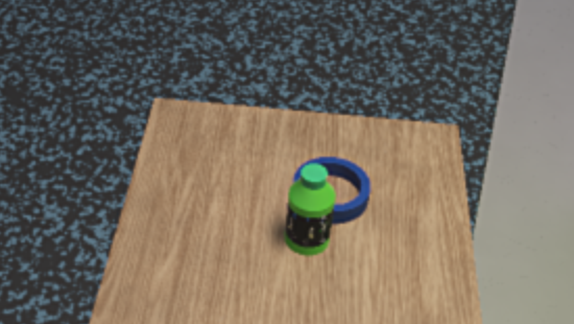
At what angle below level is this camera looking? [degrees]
43

